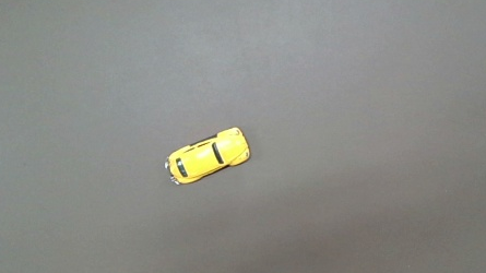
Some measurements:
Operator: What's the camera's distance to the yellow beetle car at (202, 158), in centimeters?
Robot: 54.1
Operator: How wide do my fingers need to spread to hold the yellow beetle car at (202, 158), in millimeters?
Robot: 43
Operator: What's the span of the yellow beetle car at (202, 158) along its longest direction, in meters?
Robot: 0.108
